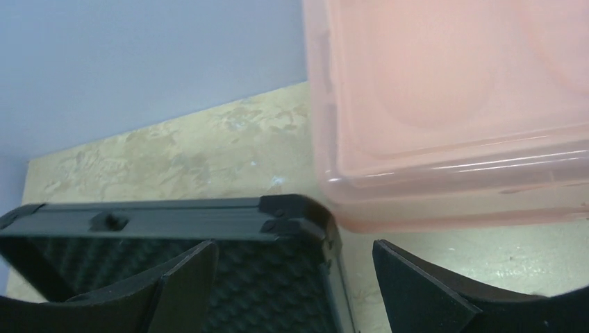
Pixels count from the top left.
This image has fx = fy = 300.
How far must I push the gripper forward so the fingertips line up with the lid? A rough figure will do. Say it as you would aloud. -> Sixty-six millimetres
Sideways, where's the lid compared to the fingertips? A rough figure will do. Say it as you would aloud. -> Eighty-three millimetres right
